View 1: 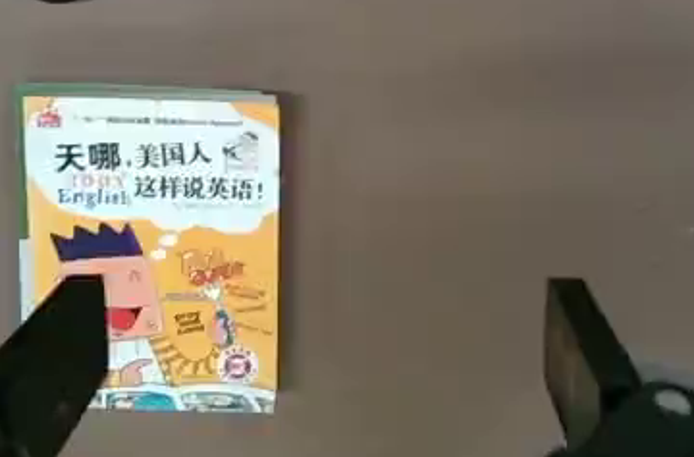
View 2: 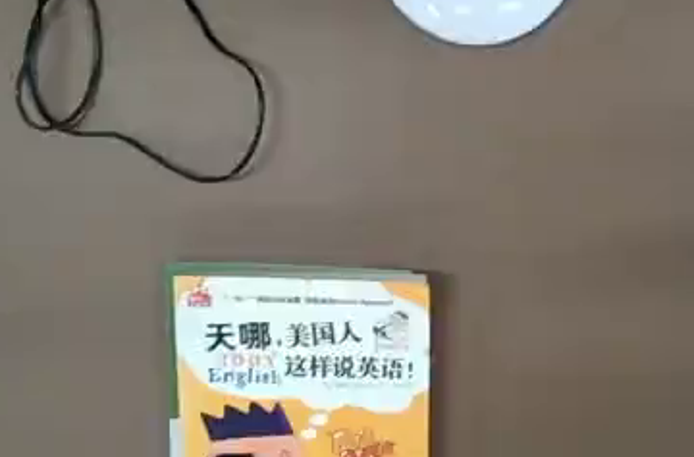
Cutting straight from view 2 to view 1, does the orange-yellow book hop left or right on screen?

left

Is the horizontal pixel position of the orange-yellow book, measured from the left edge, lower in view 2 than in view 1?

no

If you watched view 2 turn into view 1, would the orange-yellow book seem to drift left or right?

left

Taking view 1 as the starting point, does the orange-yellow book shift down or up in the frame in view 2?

down

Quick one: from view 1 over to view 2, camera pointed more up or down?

up

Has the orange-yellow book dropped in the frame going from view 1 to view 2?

yes

